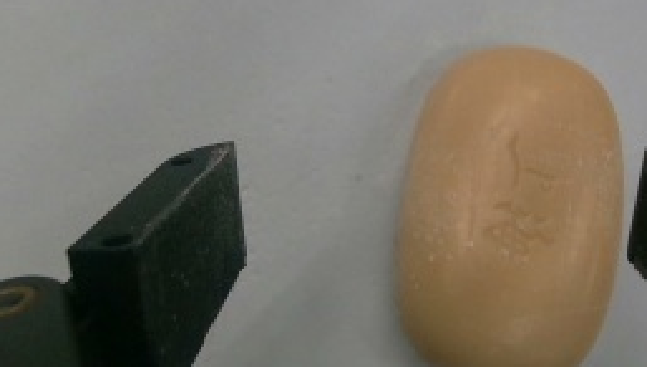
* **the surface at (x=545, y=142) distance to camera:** 13.6 cm
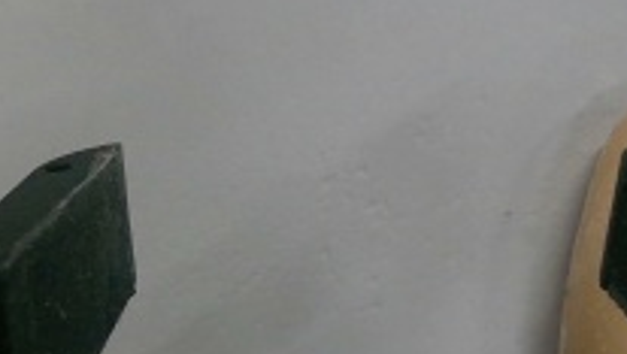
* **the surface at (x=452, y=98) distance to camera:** 17.2 cm
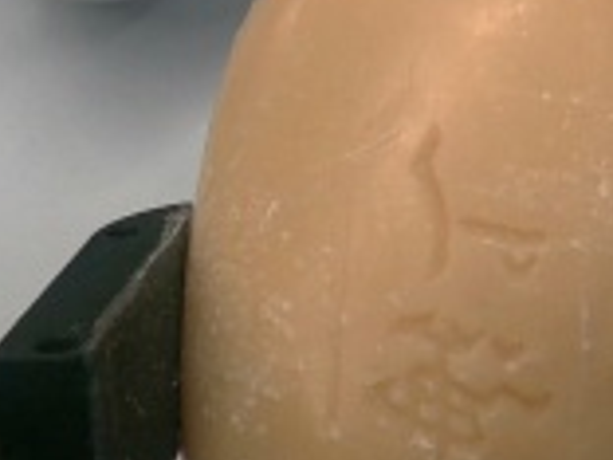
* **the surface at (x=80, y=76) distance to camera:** 23.3 cm
